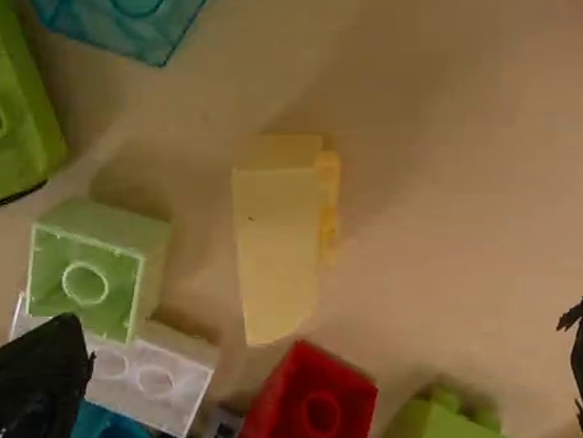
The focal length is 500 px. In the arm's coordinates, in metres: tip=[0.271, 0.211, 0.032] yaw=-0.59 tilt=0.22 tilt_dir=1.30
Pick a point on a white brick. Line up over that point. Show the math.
White brick: pixel (158, 370)
Where the gripper would land: (343, 223)
Error right in the picture: about -0.058 m
Error up in the picture: about -0.047 m
Picture right, in the arm's axes = (cos(yaw), sin(yaw)) = (cos(-0.59), sin(-0.59)) = (0.831, -0.556)
Picture up, in the arm's axes = (-sin(yaw), cos(yaw)) = (0.556, 0.831)
Move = error right * picture right + error up * picture up = -0.058 * (0.831, -0.556) + (-0.047) * (0.556, 0.831) = (-0.074, -0.007) m
New position = tip + move = (0.271, 0.211) + (-0.074, -0.007) = (0.197, 0.204) m
Length of the move = sqrt((-0.074)^2 + (-0.007)^2) = 0.074 m
Lined up to begin with (within 0.02 m)? 0.074 >= 0.02, so no
